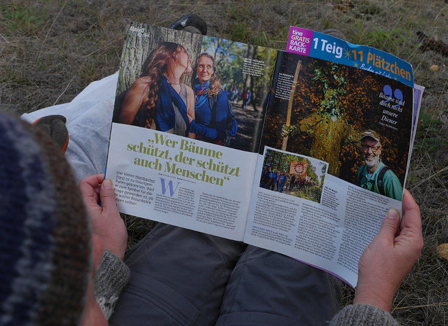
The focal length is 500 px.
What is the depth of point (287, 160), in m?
0.697
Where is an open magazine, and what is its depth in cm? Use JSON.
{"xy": [264, 139], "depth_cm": 69.9}
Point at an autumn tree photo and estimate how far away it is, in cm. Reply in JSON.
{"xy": [336, 115], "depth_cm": 68.8}
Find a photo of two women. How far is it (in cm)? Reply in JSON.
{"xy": [190, 89], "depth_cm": 70.1}
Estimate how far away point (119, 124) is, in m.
0.698
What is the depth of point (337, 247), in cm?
67.7
